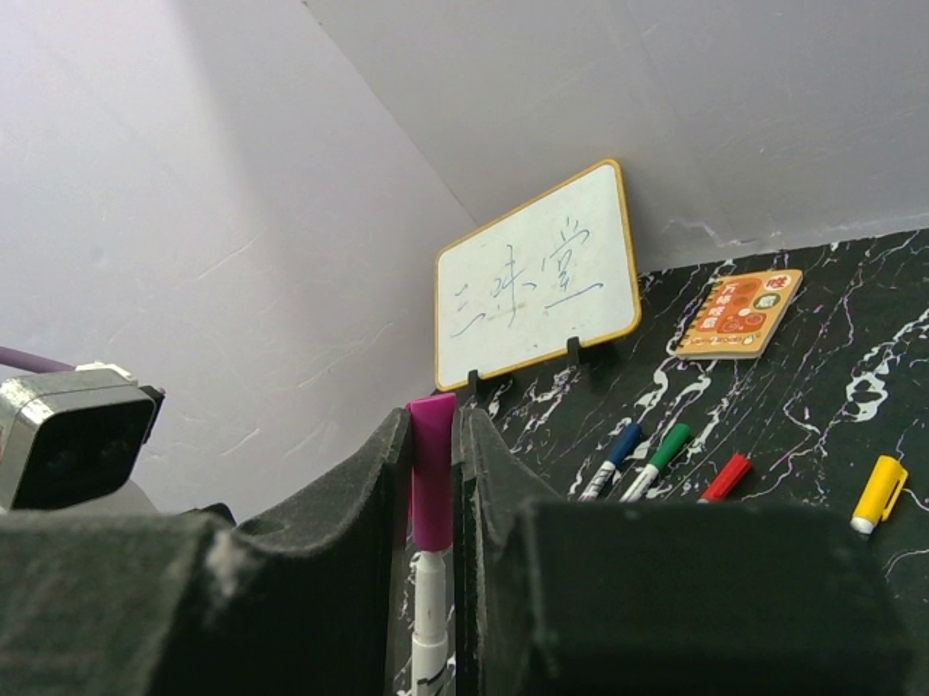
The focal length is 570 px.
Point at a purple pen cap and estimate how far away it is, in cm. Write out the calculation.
Location: (433, 412)
Opposite edges: (431, 398), (431, 550)
Apparent size = 550 − 398 = 152 px
True size ≈ 4.1 cm
Distance = focal length × true size ÷ apparent size = 570 × 4.1 ÷ 152 = 15.4 cm
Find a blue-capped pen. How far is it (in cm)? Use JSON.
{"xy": [627, 442], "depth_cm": 46.6}
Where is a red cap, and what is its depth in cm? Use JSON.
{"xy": [736, 467], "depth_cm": 37.2}
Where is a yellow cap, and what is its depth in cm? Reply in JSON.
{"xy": [889, 477], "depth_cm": 30.5}
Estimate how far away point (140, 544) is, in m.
0.031
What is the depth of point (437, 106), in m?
0.764
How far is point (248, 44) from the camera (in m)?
0.740
